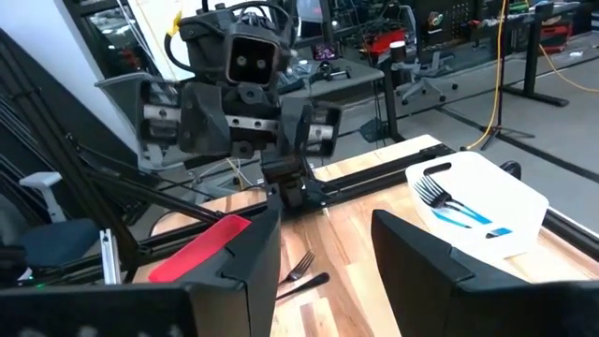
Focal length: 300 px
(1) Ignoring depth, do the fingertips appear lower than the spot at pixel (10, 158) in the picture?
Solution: yes
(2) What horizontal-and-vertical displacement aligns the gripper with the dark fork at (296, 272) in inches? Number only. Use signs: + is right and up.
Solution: -1.1, -11.7
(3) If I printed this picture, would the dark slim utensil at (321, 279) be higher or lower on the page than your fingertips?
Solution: lower
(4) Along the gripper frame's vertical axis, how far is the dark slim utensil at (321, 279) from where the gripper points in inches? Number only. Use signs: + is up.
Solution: -11.4
